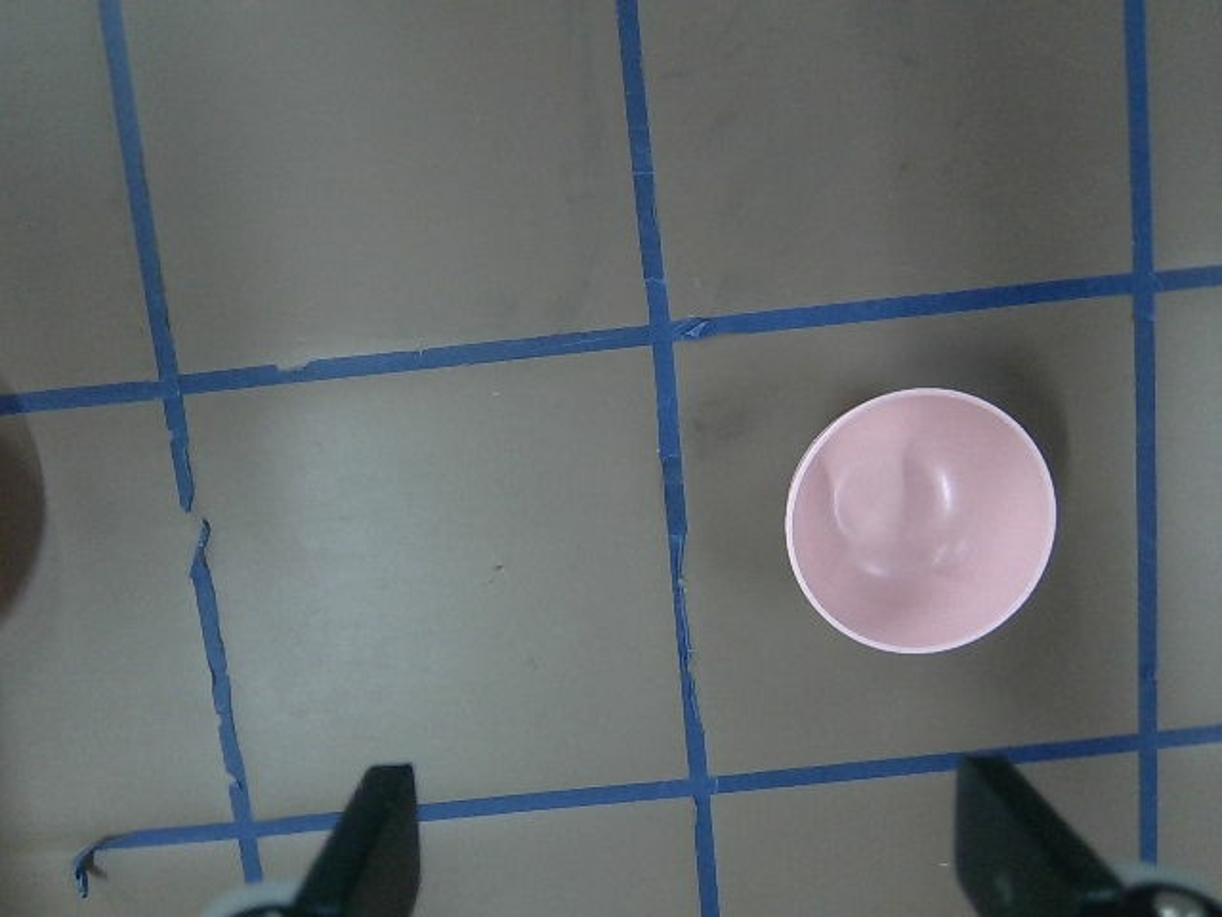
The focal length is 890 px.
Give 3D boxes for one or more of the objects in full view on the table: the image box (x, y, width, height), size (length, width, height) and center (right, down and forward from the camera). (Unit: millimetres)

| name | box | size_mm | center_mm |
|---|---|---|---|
| pink bowl | [787, 388, 269, 265] | [117, 108, 52] | [142, 29, 421] |

